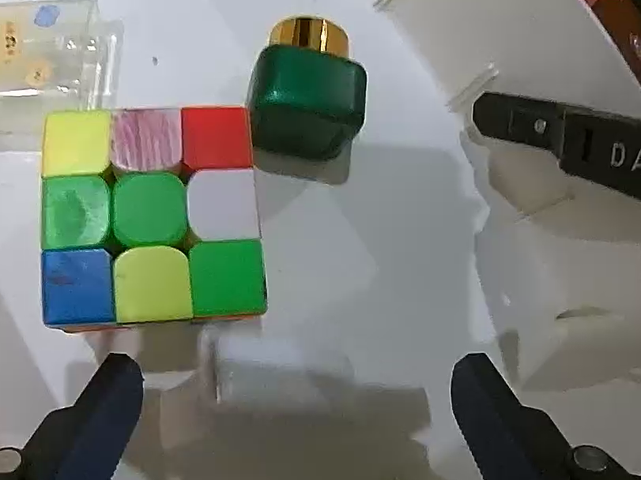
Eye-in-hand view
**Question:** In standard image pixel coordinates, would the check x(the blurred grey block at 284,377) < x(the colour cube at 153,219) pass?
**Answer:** No

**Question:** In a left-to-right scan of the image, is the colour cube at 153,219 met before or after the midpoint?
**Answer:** Before

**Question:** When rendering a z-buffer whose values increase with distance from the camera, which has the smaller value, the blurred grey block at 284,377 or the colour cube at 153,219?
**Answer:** The colour cube

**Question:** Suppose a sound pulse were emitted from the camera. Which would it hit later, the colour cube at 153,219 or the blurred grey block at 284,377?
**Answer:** The blurred grey block

